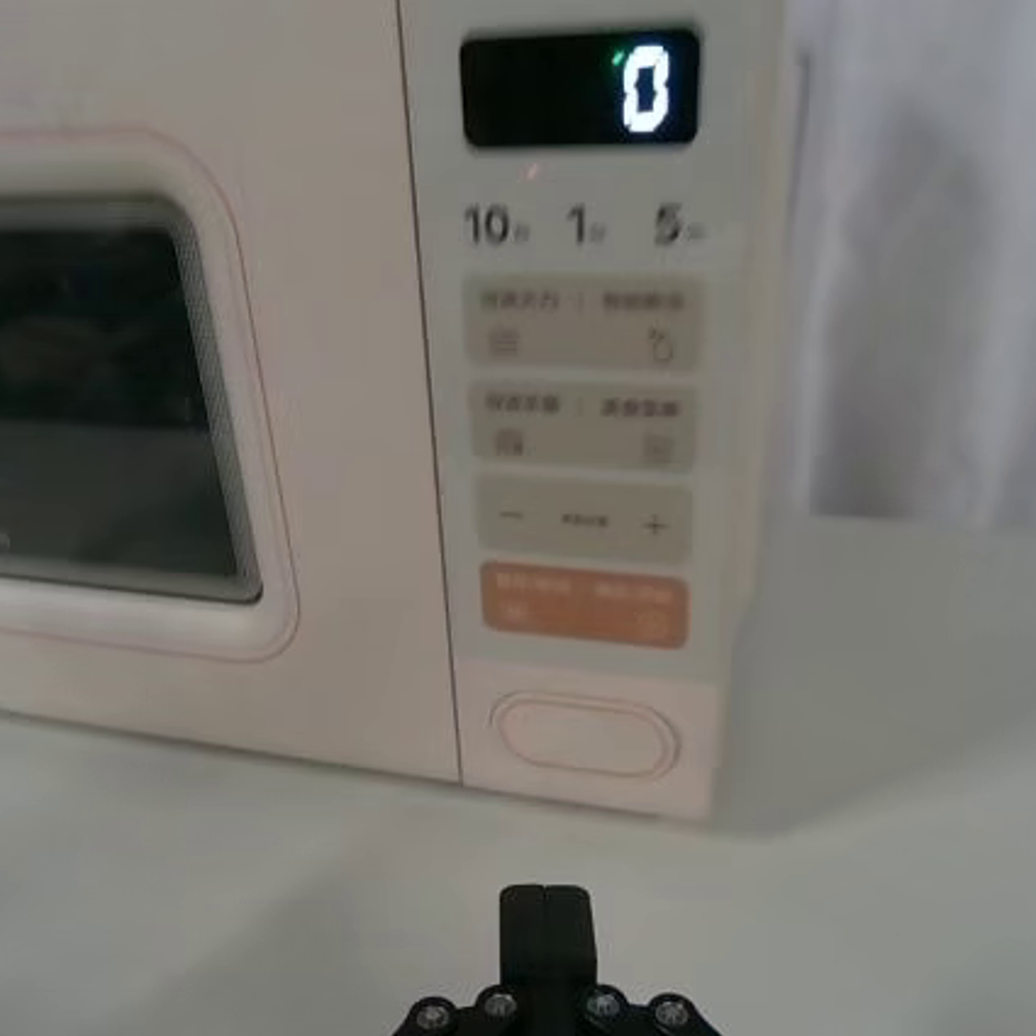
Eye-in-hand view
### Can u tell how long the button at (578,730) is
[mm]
58 millimeters

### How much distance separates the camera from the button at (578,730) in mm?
294 millimeters

